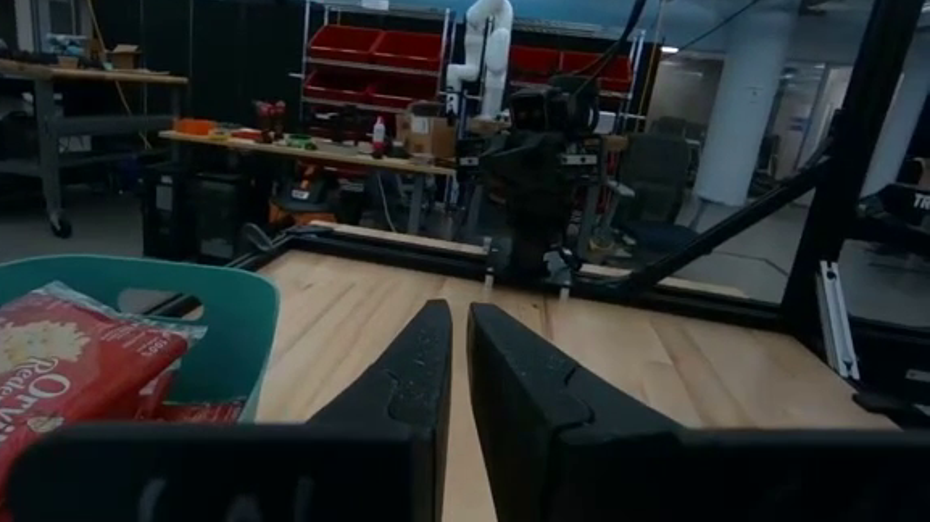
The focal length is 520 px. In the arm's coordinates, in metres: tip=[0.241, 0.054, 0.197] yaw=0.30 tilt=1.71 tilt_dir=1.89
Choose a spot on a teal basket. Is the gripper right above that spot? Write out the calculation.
Teal basket: pixel (226, 360)
Where the gripper would land: below the image
Error right in the image ≈ -0.134 m
Error up in the image ≈ 0.248 m
Image right, in the arm's axes = (cos(yaw), sin(yaw)) = (cos(0.30), sin(0.30)) = (0.955, 0.296)
Image up, in the arm's axes = (-sin(yaw), cos(yaw)) = (-0.296, 0.955)
Move = error right · image right + error up · image up = -0.134 · (0.955, 0.296) + 0.248 · (-0.296, 0.955) = (-0.201, 0.197) m
Goal = tip + move = (0.241, 0.054) + (-0.201, 0.197) = (0.040, 0.251) m
Length of the move = √((-0.201)² + 0.197²) = 0.281 m
Lined up (within 0.02 m)? 0.281 ≥ 0.02, so no
